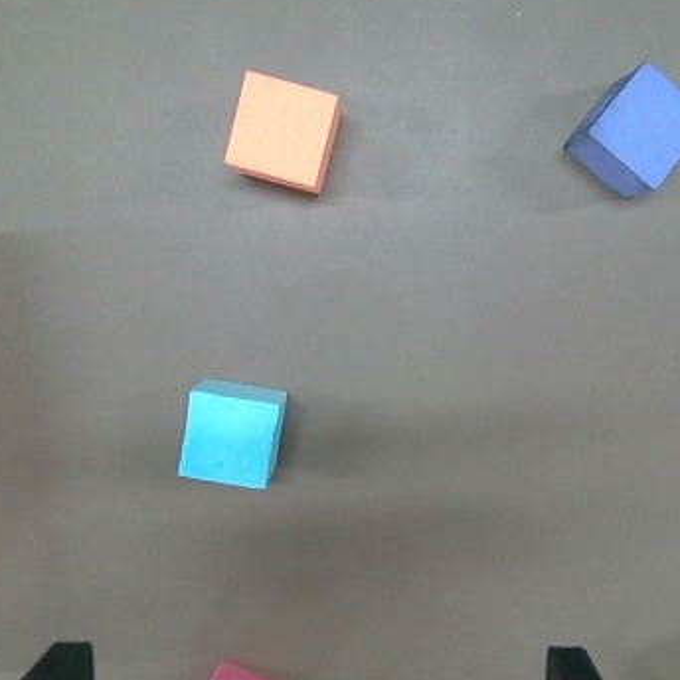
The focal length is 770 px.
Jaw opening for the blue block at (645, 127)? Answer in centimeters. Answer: 7.5 centimeters
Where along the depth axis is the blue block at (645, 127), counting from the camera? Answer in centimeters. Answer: 49.1 centimeters
